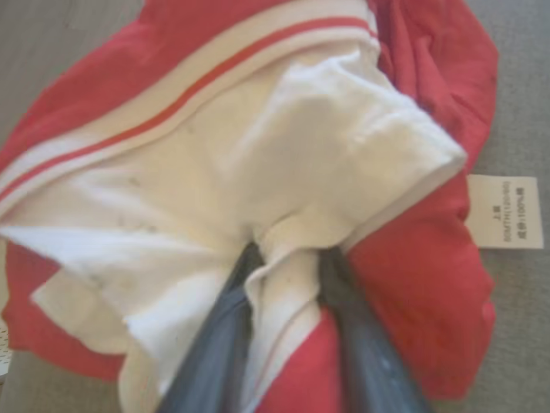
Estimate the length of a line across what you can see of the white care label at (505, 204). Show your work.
Physical size ≈ 2.6 cm
Endpoints: (504, 248), (506, 176)
Apparent size = sqrt((506 - 504)^2 + (248 - 176)^2) = 72 px
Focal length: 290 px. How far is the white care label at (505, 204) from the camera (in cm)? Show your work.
Depth = focal length * physical size / apparent size = 290 * 2.6 / 72 = 10.5 cm
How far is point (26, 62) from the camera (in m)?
0.611
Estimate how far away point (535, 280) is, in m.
0.096
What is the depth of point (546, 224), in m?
0.099
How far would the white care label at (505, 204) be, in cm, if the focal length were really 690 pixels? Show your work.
Depth = focal length * physical size / apparent size = 690 * 2.6 / 72 = 24.9 cm
